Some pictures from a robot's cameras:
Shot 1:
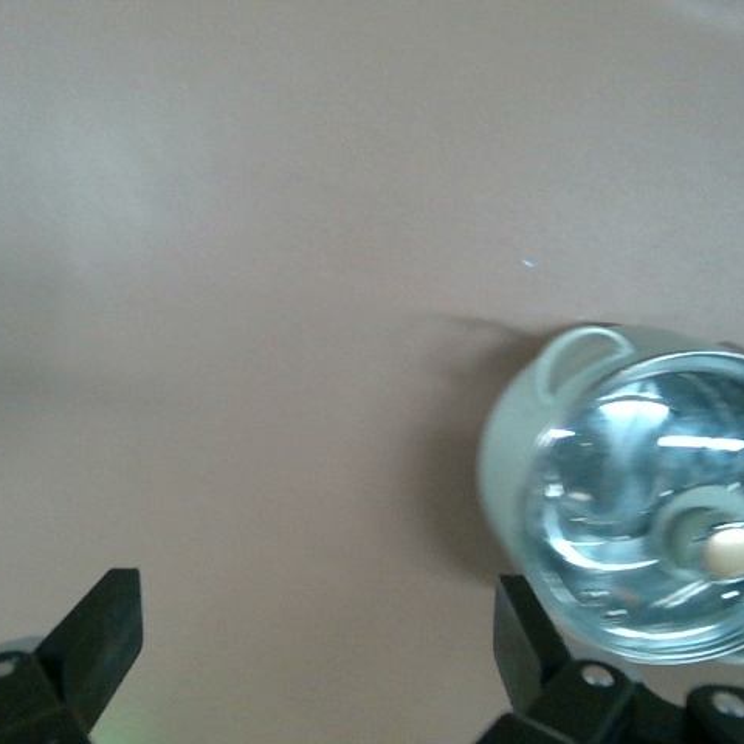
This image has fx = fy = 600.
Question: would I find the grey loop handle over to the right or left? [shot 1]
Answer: right

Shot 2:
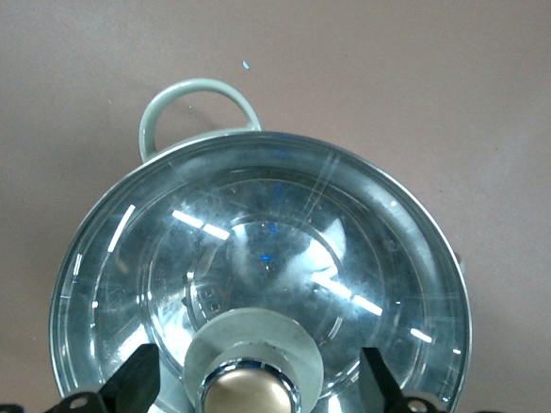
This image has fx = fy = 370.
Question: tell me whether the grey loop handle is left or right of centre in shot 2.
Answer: left

